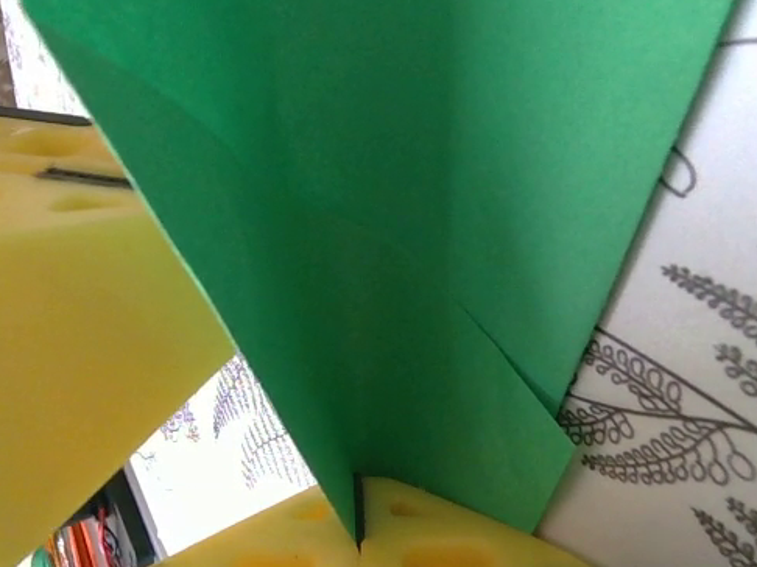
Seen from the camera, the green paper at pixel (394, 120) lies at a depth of 6.4 cm.
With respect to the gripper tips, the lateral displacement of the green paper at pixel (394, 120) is 0.3 cm right.
